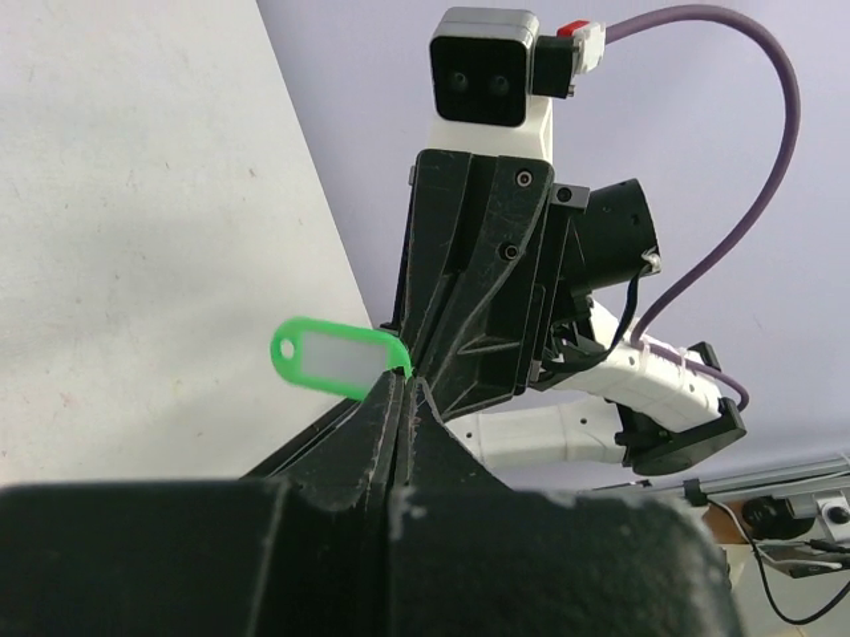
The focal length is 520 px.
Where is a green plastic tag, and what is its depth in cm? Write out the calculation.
Position in the image: (338, 358)
Edge pixels: (333, 392), (348, 325)
Size in pixels = sqrt((348 - 333)^2 + (392 - 325)^2) = 69 px
Physical size ≈ 2.0 cm
Distance = focal length * physical size / size in pixels = 520 * 2.0 / 69 = 15.1 cm
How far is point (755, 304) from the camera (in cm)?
72.8
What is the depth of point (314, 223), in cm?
77.2
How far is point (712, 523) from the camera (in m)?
0.777
